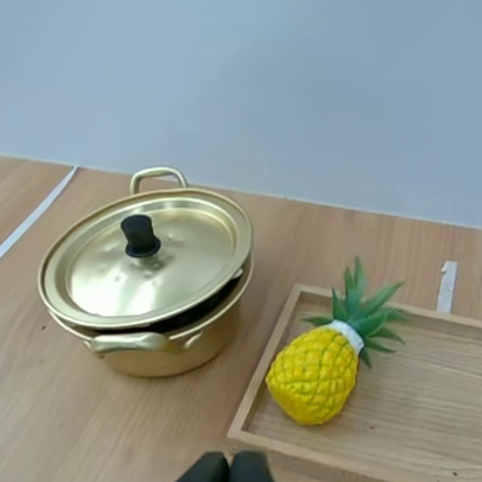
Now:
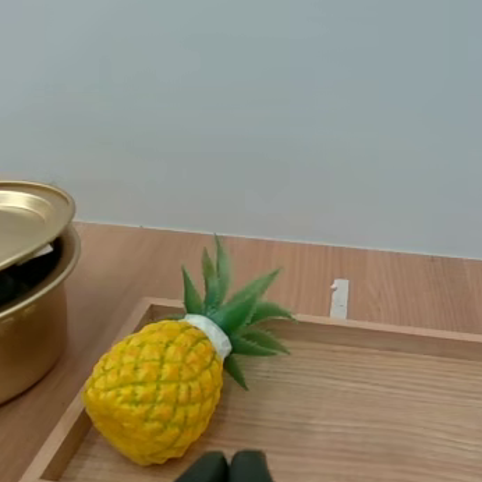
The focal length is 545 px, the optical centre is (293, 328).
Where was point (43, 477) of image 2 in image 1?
[242, 428]
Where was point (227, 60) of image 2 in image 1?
[369, 74]
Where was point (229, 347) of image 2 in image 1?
[362, 345]
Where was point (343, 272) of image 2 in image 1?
[453, 254]
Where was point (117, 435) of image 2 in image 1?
[288, 407]
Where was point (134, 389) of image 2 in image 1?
[303, 384]
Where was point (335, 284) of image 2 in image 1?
[445, 267]
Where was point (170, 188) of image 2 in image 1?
[312, 170]
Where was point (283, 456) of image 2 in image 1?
[394, 424]
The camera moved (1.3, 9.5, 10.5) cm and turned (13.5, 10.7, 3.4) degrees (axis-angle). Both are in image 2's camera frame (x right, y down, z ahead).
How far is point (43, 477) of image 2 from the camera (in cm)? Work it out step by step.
In image 1: (242, 428)
Lens distortion: small
Without the rotation = (242, 428) rotated by (-13.5, -10.7, -3.4) degrees = (138, 583)
Shift in y = 583 − 477 = 106 px
Pixels from centre = 583 − 328 = 255 px
Depth = (focal length × move down − pixels from centre × move ahead) ÷ shift = (545 × 9.5 − 255 × 10.5) ÷ 106 = (5177.5 − 2677.5) ÷ 106 = 2500 ÷ 106 = 23.6 cm
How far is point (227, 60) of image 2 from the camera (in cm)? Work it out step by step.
In image 1: (369, 74)
Lens distortion: small
Without the rotation = (369, 74) rotated by (-13.5, -10.7, -3.4) degrees = (254, 218)
Shift in y = 218 − 60 = 158 px
Pixels from centre = 218 − 328 = -110 px
Depth = (focal length × move down − pixels from centre × move ahead) ÷ shift = (545 × 9.5 − (-110) × 10.5) ÷ 158 = (5177.5 − (-1155)) ÷ 158 = 6332.5 ÷ 158 = 40.1 cm
